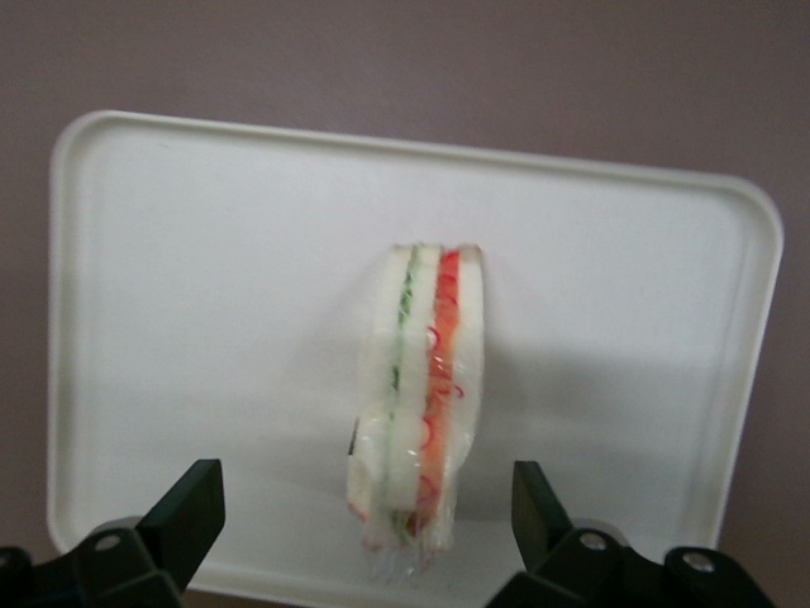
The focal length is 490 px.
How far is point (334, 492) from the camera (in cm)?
28.4
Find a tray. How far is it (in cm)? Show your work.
Location: (191, 253)
Edge pixels: (50, 342), (745, 414)
Apparent size = sqrt((745 - 50)^2 + (414 - 342)^2) = 699 px
Physical size: about 39.2 cm
Depth = focal length * physical size / apparent size = 490 * 39.2 / 699 = 27.5 cm
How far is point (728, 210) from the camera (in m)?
0.25
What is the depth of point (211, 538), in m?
0.14
